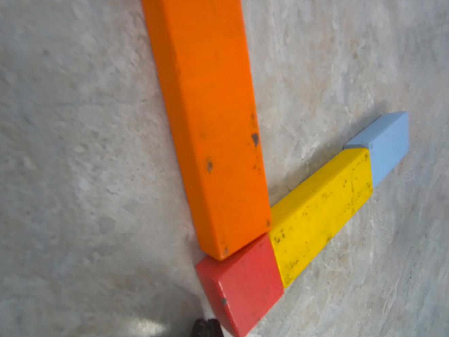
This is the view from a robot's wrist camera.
What gripper opening do I need for the red block at (240, 281) (cm)? No need to be exact.
3 centimetres

How much is the distance from the light blue block at (383, 138) to the orange block at (195, 20) (cm)? No need to be exact.
14 centimetres

Ranking the red block at (240, 281) and the light blue block at (383, 138) by distance from the camera, which comes out farther?
The light blue block

